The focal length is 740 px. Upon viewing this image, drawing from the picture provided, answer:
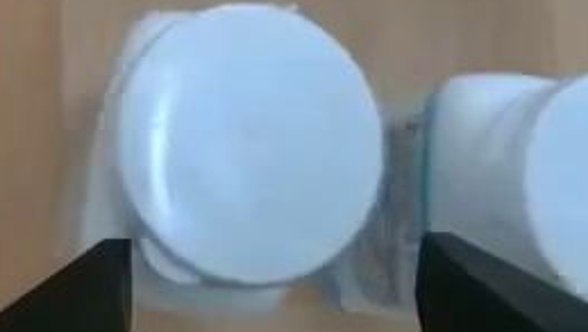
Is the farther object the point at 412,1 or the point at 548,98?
the point at 412,1

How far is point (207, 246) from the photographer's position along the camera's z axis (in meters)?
0.10

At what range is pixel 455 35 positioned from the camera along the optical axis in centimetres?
21.7

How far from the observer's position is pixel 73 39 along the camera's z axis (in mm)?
174

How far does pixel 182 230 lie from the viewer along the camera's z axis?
3.98 inches

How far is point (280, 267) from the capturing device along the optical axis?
0.11m

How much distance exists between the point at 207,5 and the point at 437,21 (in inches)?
2.68

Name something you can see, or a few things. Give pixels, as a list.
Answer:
- white bottle [248, 151]

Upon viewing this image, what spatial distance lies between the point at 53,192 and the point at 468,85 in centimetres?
21.7

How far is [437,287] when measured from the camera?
10.1cm

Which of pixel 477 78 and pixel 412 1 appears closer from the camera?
pixel 477 78

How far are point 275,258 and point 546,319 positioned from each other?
3.9 centimetres

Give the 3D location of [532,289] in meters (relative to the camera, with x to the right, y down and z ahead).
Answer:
(0.027, 0.014, 0.089)

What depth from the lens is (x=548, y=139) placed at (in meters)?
0.12

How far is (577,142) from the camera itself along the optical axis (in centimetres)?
12.7

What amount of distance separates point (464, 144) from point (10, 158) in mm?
226

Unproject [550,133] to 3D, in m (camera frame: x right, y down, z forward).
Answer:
(0.041, -0.005, 0.126)
